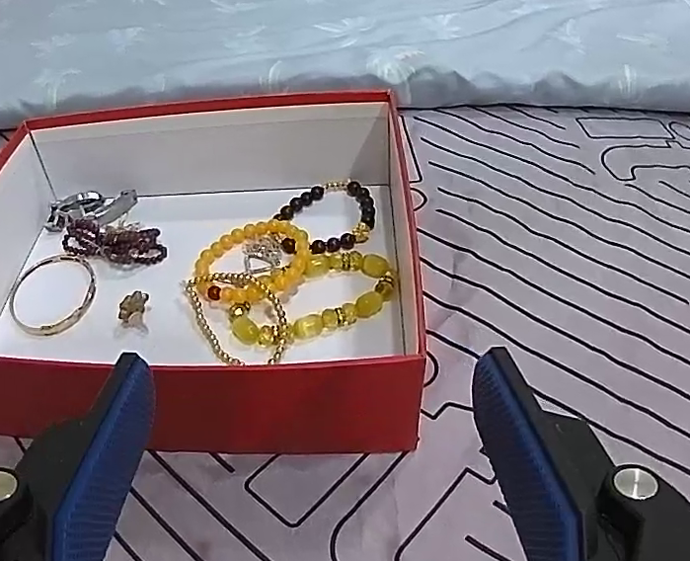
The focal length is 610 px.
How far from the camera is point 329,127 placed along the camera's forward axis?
34.4 centimetres

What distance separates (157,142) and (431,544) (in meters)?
0.268

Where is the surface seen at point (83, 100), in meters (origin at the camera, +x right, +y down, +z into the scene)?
(-0.196, -0.132, 0.414)

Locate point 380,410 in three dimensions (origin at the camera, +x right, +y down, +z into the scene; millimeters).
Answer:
(13, 49, 225)

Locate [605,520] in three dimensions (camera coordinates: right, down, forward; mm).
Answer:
(37, 34, 76)

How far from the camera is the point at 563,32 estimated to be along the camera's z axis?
1.478 feet

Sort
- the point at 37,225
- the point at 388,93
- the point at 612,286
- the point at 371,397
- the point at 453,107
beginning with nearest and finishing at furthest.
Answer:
1. the point at 371,397
2. the point at 612,286
3. the point at 388,93
4. the point at 37,225
5. the point at 453,107

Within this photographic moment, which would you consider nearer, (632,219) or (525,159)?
(632,219)

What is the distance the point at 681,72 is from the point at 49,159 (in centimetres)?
46.7

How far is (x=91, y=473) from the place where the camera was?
0.085m

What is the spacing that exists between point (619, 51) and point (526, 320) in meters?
0.274

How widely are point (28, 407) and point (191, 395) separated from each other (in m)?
0.080

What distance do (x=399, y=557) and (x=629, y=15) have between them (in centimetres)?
49.2

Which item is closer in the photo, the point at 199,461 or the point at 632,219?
the point at 199,461

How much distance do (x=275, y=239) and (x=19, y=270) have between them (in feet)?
0.518

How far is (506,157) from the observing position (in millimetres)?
386

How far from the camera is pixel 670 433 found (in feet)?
0.797

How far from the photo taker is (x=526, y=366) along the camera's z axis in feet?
0.903

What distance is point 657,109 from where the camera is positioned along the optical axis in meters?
0.417

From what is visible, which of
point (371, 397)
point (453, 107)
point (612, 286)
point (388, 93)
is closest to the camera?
point (371, 397)

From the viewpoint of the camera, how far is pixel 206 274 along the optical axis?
0.323 m

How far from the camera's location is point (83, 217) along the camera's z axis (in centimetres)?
35.2

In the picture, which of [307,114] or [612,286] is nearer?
[612,286]
